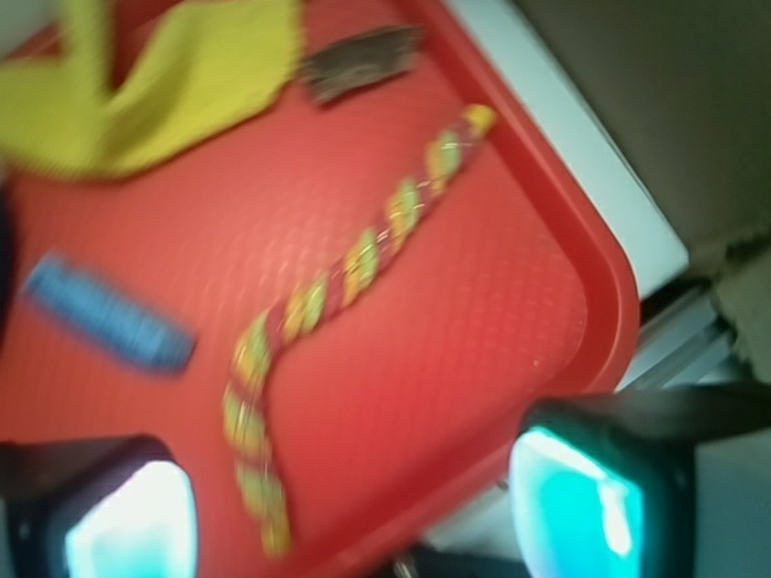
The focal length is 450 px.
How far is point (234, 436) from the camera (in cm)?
19.2
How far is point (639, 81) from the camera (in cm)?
19.2
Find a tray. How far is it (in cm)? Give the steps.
Location: (505, 305)
Opposite edges: (160, 166), (418, 536)
Span in the image = sqrt((418 - 160)^2 + (536 - 166)^2) = 451 px
Actual span: about 21.3 cm
Depth = focal length * actual span / span in the image = 450 * 21.3 / 451 = 21.3 cm
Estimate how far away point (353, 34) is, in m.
0.23
